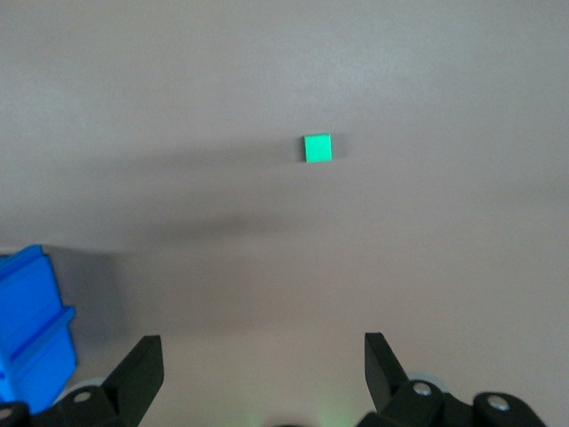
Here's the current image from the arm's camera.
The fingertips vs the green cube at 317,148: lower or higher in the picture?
The fingertips are lower in the picture.
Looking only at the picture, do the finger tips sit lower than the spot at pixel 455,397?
No.
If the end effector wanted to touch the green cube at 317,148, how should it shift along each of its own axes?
Travel 5.7 centimetres to the right, 11.5 centimetres up and 32.6 centimetres forward.
